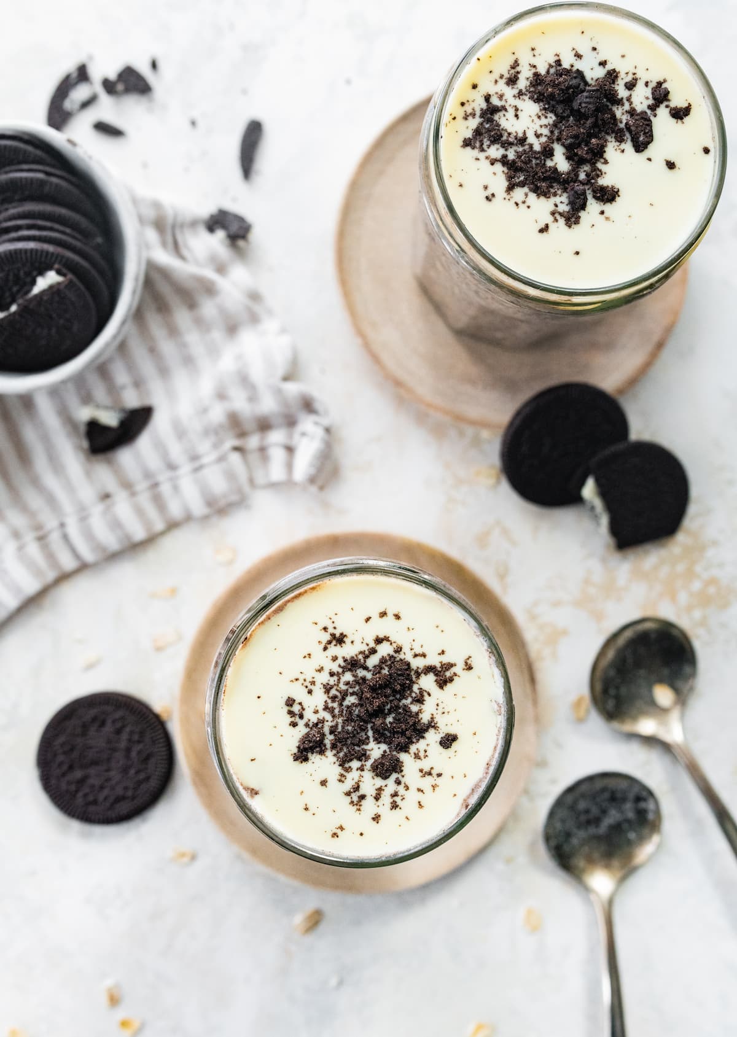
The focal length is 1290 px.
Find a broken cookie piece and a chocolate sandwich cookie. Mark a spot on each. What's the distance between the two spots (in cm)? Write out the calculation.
Broken cookie piece: at (636, 492), depth: about 42.4 cm
Chocolate sandwich cookie: at (105, 758), depth: about 43.0 cm
Gap in the image plane: about 19.7 cm
Depth gap = 43.0 - 42.4 = 0.6 cm
Straight-line distance = sqrt(gap in the image plane^2 + depth gap^2) = sqrt(19.7^2 + 0.6^2) = 19.7 cm
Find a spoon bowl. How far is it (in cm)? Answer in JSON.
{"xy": [645, 678], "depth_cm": 43.2}
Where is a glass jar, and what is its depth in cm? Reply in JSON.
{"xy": [279, 600], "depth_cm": 36.4}
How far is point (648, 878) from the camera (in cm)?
44.0
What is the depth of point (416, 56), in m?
0.432
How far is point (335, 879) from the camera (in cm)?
40.1
